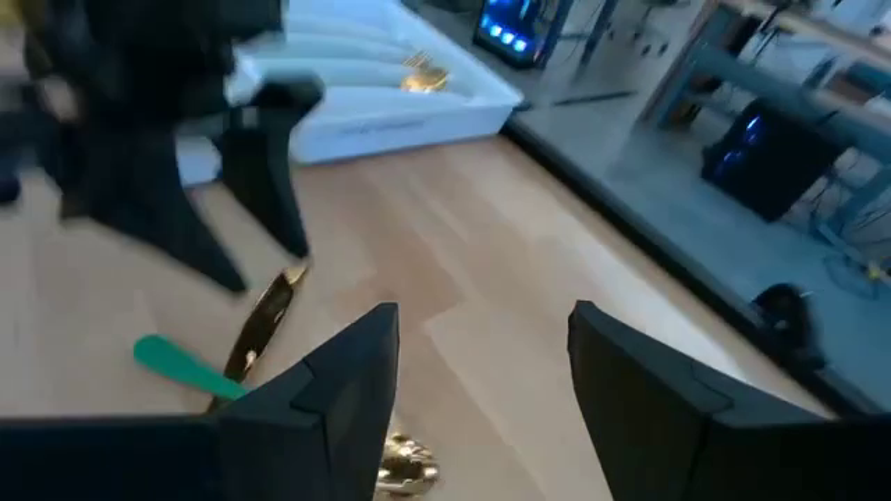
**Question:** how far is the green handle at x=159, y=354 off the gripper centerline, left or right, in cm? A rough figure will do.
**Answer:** left by 17 centimetres

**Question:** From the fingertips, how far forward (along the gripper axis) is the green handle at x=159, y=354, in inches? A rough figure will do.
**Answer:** roughly 5 inches

